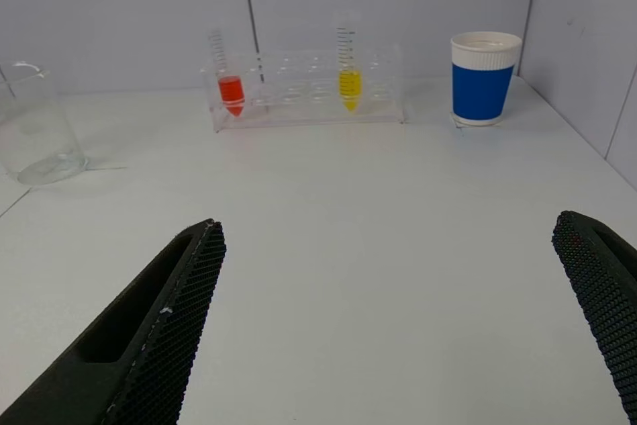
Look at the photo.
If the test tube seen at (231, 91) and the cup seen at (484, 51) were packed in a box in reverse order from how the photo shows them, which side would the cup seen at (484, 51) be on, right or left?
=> Left
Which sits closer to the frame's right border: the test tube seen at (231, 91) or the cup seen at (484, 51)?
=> The cup
